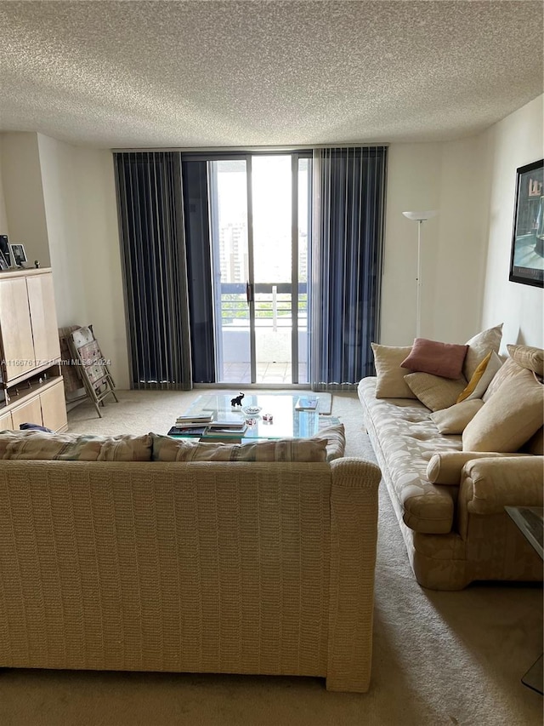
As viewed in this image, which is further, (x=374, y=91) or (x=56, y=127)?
(x=56, y=127)

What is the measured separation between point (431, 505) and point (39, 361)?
3200 mm

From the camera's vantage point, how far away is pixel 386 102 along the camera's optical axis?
11.9 ft

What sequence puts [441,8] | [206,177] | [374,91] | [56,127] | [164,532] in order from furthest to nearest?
[206,177], [56,127], [374,91], [441,8], [164,532]

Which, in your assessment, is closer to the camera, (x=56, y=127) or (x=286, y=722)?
(x=286, y=722)

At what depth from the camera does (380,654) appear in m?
2.04

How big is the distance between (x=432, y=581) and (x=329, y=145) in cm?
404

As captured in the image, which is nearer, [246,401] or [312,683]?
[312,683]

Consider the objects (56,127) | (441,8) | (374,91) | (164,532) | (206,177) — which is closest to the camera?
(164,532)

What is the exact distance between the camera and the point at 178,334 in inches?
221

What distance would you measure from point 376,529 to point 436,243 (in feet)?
13.6

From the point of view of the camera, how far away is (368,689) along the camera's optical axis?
187 cm

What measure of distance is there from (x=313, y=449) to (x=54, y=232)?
162 inches

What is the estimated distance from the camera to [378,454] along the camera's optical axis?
336 centimetres

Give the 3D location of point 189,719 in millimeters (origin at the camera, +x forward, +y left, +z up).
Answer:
(1775, 269, -1170)

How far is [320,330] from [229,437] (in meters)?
2.48

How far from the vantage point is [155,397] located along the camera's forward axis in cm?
548

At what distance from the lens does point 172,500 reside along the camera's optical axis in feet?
5.67

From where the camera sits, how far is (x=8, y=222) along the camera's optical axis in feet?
15.6

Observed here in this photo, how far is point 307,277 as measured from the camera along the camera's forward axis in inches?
216

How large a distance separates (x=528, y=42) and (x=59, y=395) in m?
3.95

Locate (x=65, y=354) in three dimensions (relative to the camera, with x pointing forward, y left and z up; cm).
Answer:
(502, 191, 8)

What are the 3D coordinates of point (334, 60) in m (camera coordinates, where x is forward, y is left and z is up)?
(2.77, -0.32, 1.55)
